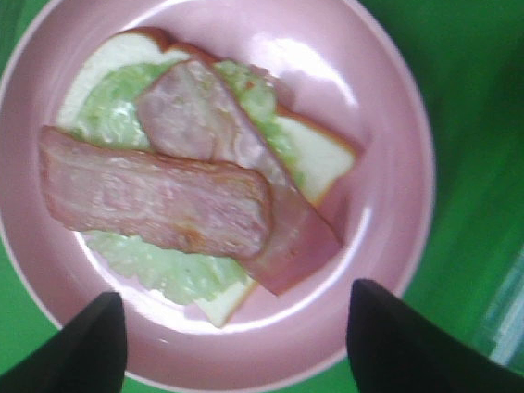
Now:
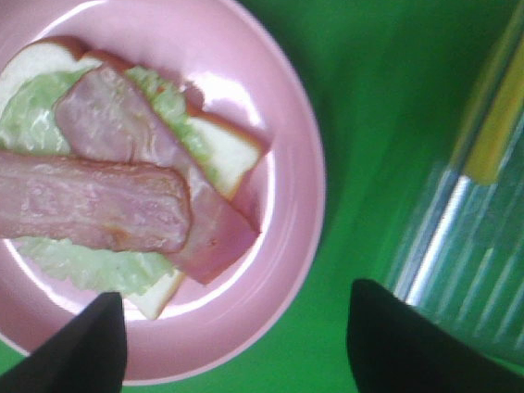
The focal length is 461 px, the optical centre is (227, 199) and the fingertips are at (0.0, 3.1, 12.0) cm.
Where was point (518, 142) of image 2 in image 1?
out of view
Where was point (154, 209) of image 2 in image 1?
[232, 211]
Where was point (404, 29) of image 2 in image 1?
out of view
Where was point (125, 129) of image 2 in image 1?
[208, 125]
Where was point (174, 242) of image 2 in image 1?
[250, 248]
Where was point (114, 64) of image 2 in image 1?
[202, 57]
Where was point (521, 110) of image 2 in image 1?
out of view
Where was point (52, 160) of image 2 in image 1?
[129, 154]
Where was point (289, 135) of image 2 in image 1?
[390, 140]
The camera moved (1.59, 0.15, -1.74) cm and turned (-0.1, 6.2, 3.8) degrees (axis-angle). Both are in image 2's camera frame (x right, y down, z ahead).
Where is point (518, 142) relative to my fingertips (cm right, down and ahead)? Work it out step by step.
In image 1: out of view, so can't triangulate
Depth by eye ≈ 22.6 cm
Right of the camera ≈ 14.1 cm
Down from the camera ≈ -2.8 cm
Offset = (right, down, depth) - fingertips = (14.1, -2.8, 22.6) - (0.0, 3.1, 12.0) = (14.1, -5.9, 10.6) cm
Between the fingers? no
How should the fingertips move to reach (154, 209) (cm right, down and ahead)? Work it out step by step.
In image 1: (232, 211)
Lens distortion: small
Corrected for the turn = (232, 211) rotated by (0.1, -6.2, -3.8) degrees = (183, 212)
Shift in x = 183 - 154 = 29 px
Pixels from centre = 183 - 227 = -44 px
Depth = (focal length · move right - pixels from centre · move ahead) / shift = (461 · 1.59 - (-44) · (-1.74)) / 29 = (732.99 - 76.56) / 29 = 656.43 / 29 = 22.6 cm
Right of the camera = (x - centre x) · depth / focal length = (154 - 227) · 22.6 / 461 = -3.6 cm
Down from the camera = (y - centre y) · depth / focal length = (209 - 199) · 22.6 / 461 = 0.5 cm
Offset = (right, down, depth) - fingertips = (-3.6, 0.5, 22.6) - (0.0, 3.1, 12.0) = (-3.6, -2.6, 10.6) cm
Between the fingers? no
